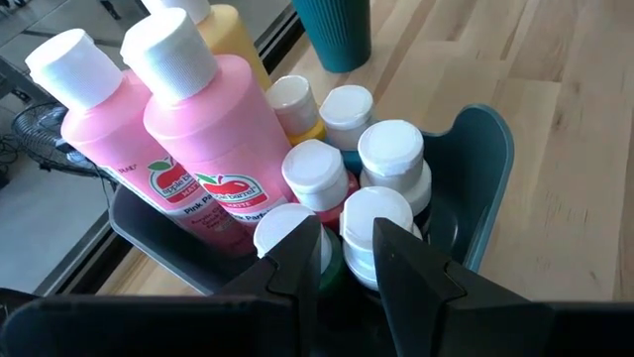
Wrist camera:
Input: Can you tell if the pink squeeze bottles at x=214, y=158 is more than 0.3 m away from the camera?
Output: No
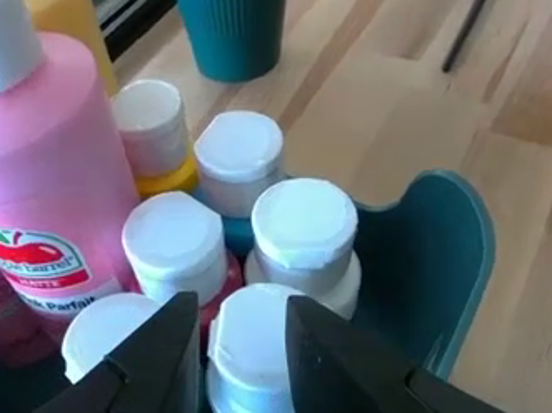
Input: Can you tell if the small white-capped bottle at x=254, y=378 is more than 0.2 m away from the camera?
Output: No
